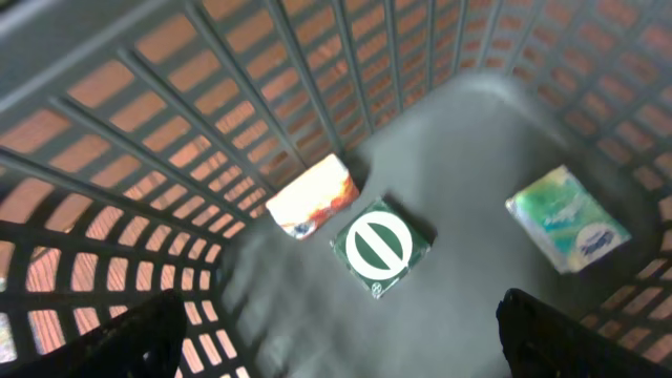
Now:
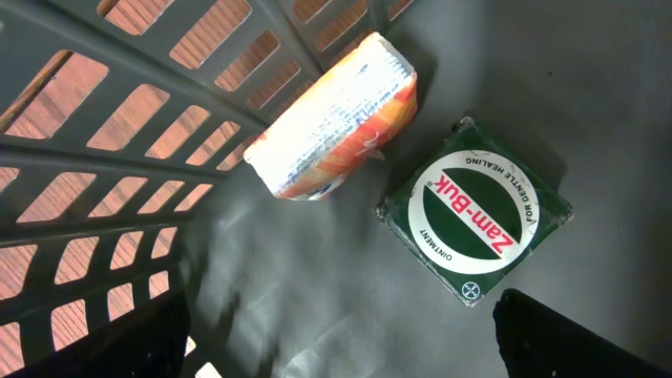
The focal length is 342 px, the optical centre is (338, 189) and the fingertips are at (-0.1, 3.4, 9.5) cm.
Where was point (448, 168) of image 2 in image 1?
[369, 222]
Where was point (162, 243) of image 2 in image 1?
[212, 253]
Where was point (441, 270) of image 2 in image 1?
[362, 276]
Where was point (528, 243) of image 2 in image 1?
[407, 262]
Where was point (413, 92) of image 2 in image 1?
[349, 181]
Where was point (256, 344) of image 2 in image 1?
[252, 329]
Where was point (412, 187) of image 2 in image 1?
[348, 230]
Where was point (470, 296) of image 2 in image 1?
[376, 291]
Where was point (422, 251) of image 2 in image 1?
[352, 266]
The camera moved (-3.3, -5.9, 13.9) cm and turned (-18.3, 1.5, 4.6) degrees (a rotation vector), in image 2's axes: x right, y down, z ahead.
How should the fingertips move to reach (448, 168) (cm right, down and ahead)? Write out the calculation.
Same point in image 1: (369, 222)
Lens distortion: small
With the camera's turn undone = (369, 222) rotated by (18.3, -1.5, -4.6) degrees = (359, 109)
Parallax in x = 359 - 448 = -89 px
Pixels from centre = 359 - 338 = 21 px
Depth = (focal length × move right - pixels from centre × move ahead) / parallax = (342 × (-3.3) - 21 × 13.9) / (-89) = (-1128.6 - 291.9) / (-89) = -1420.5 / (-89) = 16.0 cm
Right of the camera = (x - centre x) × depth / focal length = (448 - 338) × 16.0 / 342 = 5.1 cm
Down from the camera = (y - centre y) × depth / focal length = (168 - 189) × 16.0 / 342 = -1.0 cm
From the fingertips = (right, down, depth) - fingertips = (5.1, -1.0, 16.0) - (-0.1, 3.4, 9.5) = (5.2, -4.4, 6.5) cm
Would the fingertips close on that exact spot? no
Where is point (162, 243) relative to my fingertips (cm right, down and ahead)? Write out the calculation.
Same point in image 1: (212, 253)
Lens distortion: small
With the camera's turn undone = (212, 253) rotated by (18.3, -1.5, -4.6) degrees = (205, 153)
Parallax in y = 153 - 243 = -90 px
Pixels from centre = 153 - 189 = -36 px
Depth = (focal length × move down - pixels from centre × move ahead) / parallax = (342 × (-5.9) - (-36) × 13.9) / (-90) = (-2017.8 - (-500.4)) / (-90) = -1517.4 / (-90) = 16.9 cm
Right of the camera = (x - centre x) × depth / focal length = (162 - 338) × 16.9 / 342 = -8.7 cm
Down from the camera = (y - centre y) × depth / focal length = (243 - 189) × 16.9 / 342 = 2.7 cm
From the fingertips = (right, down, depth) - fingertips = (-8.7, 2.7, 16.9) - (-0.1, 3.4, 9.5) = (-8.6, -0.7, 7.4) cm
Would the fingertips close on that exact spot? no
